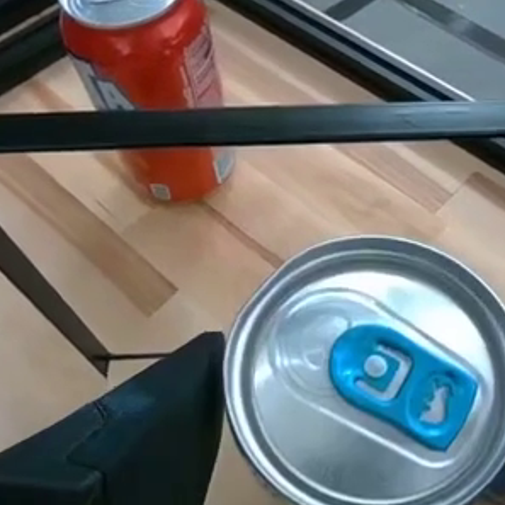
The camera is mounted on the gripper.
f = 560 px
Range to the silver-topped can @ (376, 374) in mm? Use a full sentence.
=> Measured from the camera, the silver-topped can @ (376, 374) is 93 mm away.
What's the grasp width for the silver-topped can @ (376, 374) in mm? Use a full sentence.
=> From the image, the width of the silver-topped can @ (376, 374) is estimated at 49 mm.
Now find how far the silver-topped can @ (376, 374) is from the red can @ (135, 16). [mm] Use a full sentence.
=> The direct distance between the red can @ (135, 16) and the silver-topped can @ (376, 374) works out to 207 mm.
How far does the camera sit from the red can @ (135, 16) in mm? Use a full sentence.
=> As far as I can tell, the red can @ (135, 16) is 232 mm from the camera.
